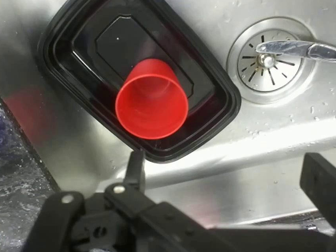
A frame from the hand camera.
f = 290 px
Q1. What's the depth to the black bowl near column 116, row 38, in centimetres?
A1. Approximately 35.7 centimetres.

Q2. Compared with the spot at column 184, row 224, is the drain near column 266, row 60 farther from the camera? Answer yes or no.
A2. Yes.

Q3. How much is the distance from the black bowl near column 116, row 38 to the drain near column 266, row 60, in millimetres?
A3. About 194 millimetres, straight-line.

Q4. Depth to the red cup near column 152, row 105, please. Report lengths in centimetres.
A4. 37.0 centimetres.

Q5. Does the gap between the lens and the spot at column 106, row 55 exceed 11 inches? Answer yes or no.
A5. Yes.

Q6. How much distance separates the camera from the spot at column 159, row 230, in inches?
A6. Its depth is about 3.4 inches.

